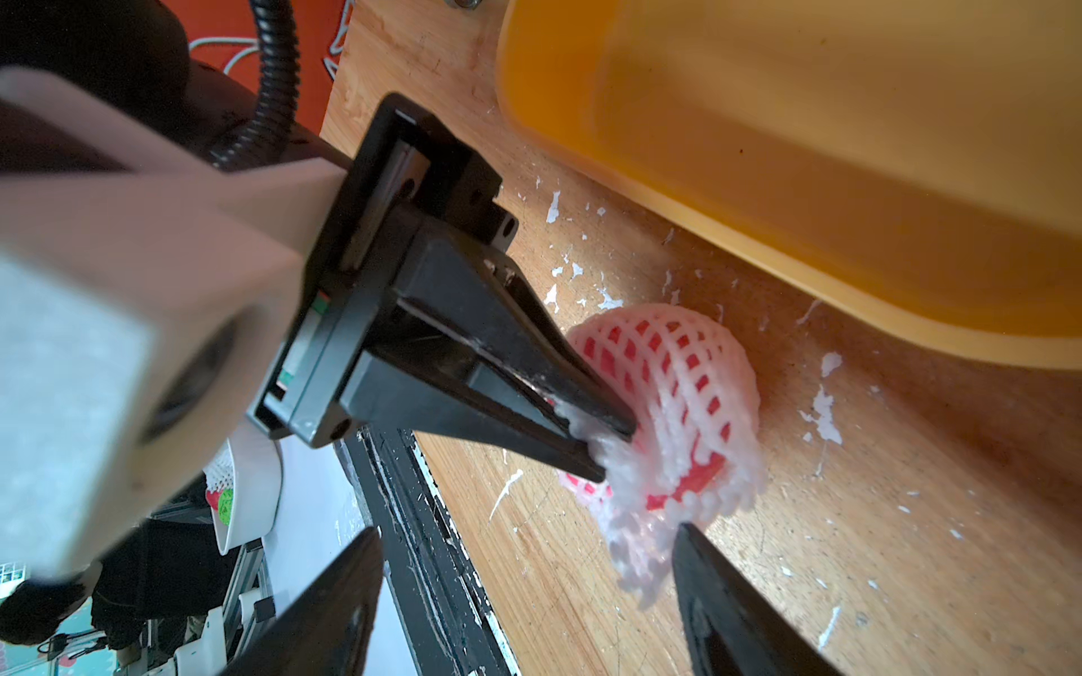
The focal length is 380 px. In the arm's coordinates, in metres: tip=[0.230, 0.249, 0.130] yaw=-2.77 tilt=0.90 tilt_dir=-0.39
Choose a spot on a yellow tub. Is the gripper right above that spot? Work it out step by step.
Yellow tub: at (821, 176)
Where the gripper would land: (617, 504)
Error right in the picture ≈ 0.055 m
Error up in the picture ≈ 0.116 m
Picture right, in the arm's axes = (cos(yaw), sin(yaw)) = (cos(-2.77), sin(-2.77)) = (-0.932, -0.363)
Picture up, in the arm's axes = (-sin(yaw), cos(yaw)) = (0.363, -0.932)
Move = error right · picture right + error up · picture up = 0.055 · (-0.932, -0.363) + 0.116 · (0.363, -0.932) = (-0.009, -0.128) m
Goal = tip + move = (0.230, 0.249) + (-0.009, -0.128) = (0.221, 0.121) m
Distance to move = √((-0.009)² + (-0.128)²) = 0.128 m
Lined up (within 0.02 m)? 0.128 ≥ 0.02, so no
